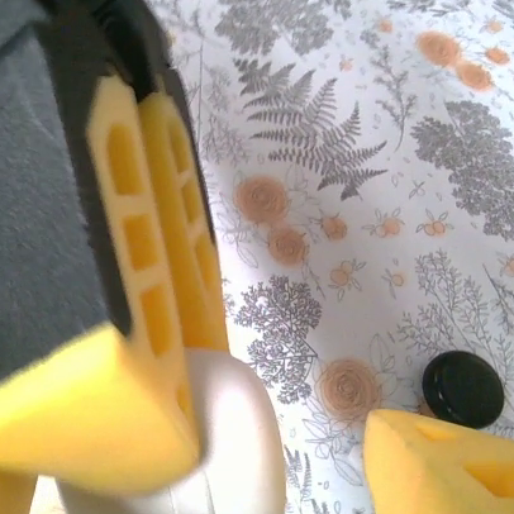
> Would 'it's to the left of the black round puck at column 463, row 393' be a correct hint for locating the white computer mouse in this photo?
yes
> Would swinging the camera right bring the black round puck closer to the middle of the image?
yes
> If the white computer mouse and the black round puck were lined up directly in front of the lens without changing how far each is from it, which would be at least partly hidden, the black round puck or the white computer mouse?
the black round puck
